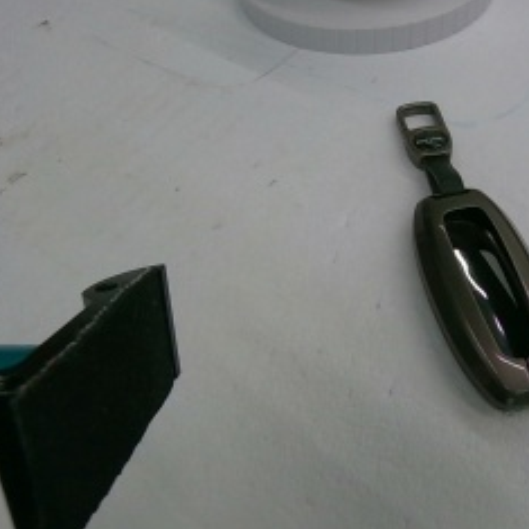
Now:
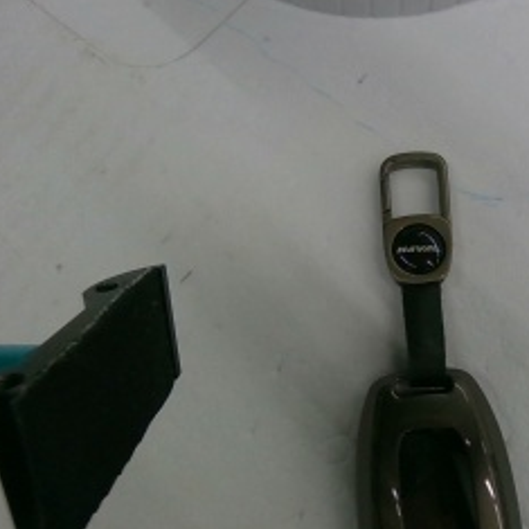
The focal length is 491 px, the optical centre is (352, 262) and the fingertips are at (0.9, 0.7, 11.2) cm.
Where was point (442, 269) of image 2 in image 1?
[448, 147]
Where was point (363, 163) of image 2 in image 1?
[384, 115]
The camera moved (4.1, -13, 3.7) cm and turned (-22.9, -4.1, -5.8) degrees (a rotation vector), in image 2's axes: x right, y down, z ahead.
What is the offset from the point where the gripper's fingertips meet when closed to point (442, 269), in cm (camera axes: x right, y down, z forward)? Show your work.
Same point in image 1: (448, 147)
Lens distortion: small
Without the rotation = (448, 147) rotated by (22.9, 4.1, 5.8) degrees = (534, -85)
Parallax in y = -85 - 269 = -354 px
Pixels from centre = -85 - 262 = -347 px
Depth = (focal length · move down - pixels from centre · move ahead) / parallax = (491 · (-13) - (-347) · 3.7) / (-354) = (-6383 - (-1283.9)) / (-354) = -5099.1 / (-354) = 14.4 cm
Right of the camera = (x - centre x) · depth / focal length = (442 - 352) · 14.4 / 491 = 2.6 cm
Down from the camera = (y - centre y) · depth / focal length = (269 - 262) · 14.4 / 491 = 0.2 cm
Offset = (right, down, depth) - fingertips = (2.6, 0.2, 14.4) - (0.9, 0.7, 11.2) = (1.7, -0.5, 3.2) cm
Is that point where the fingertips would close? no
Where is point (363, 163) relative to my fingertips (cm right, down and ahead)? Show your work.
Same point in image 1: (384, 115)
Lens distortion: small
Without the rotation = (384, 115) rotated by (22.9, 4.1, 5.8) degrees = (462, -139)
Parallax in y = -139 - 163 = -302 px
Pixels from centre = -139 - 262 = -401 px
Depth = (focal length · move down - pixels from centre · move ahead) / parallax = (491 · (-13) - (-401) · 3.7) / (-302) = (-6383 - (-1483.7)) / (-302) = -4899.3 / (-302) = 16.2 cm
Right of the camera = (x - centre x) · depth / focal length = (363 - 352) · 16.2 / 491 = 0.4 cm
Down from the camera = (y - centre y) · depth / focal length = (163 - 262) · 16.2 / 491 = -3.3 cm
Offset = (right, down, depth) - fingertips = (0.4, -3.3, 16.2) - (0.9, 0.7, 11.2) = (-0.5, -4.0, 5.0) cm
Is that point where the fingertips would close? no
